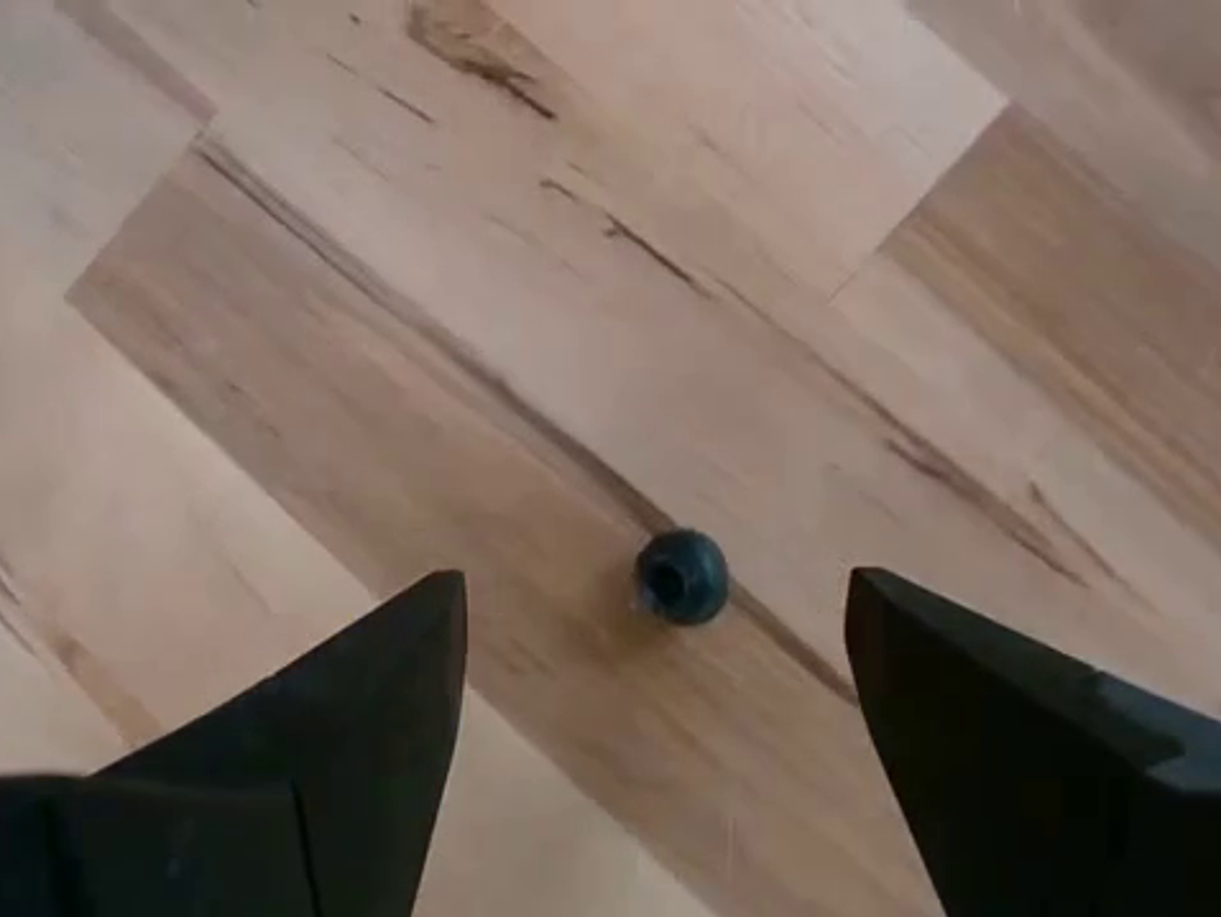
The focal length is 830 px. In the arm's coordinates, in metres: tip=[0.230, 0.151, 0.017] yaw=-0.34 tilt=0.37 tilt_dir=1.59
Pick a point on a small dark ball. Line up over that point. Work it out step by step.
Small dark ball: at (683, 578)
Spot straight below the gripper: (674, 582)
Offset right in the image ~ 0.001 m
Offset up in the image ~ 0.000 m
Image right, in the arm's axes = (cos(yaw), sin(yaw)) = (cos(-0.34), sin(-0.34)) = (0.943, -0.333)
Image up, in the arm's axes = (-sin(yaw), cos(yaw)) = (0.333, 0.943)
Move = offset right * image right + offset up * image up = 0.001 * (0.943, -0.333) + 0.000 * (0.333, 0.943) = (0.001, 0.000) m
New position = tip + move = (0.230, 0.151) + (0.001, 0.000) = (0.231, 0.151) m
Distance to move = sqrt(0.001**2 + 0.000**2) = 0.001 m
Already lined up (within 0.02 m)? 0.001 < 0.02, so yes
